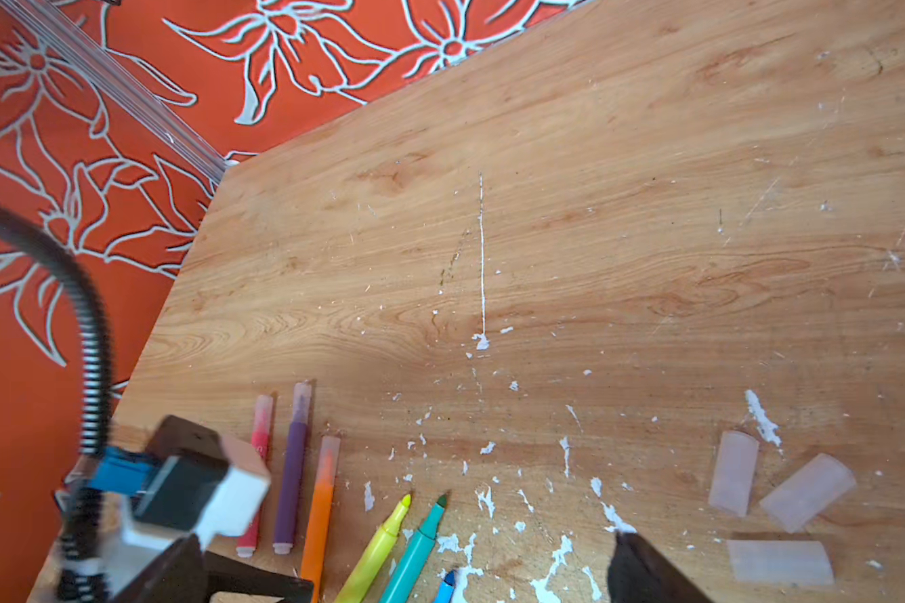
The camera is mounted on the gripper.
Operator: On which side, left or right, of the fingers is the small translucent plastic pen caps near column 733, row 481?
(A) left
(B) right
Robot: B
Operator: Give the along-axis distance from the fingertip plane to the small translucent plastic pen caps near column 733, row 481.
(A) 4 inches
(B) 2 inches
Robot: A
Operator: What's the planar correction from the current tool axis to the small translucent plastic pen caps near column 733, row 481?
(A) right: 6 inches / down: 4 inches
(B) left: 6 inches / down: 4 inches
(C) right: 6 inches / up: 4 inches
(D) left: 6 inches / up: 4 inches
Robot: A
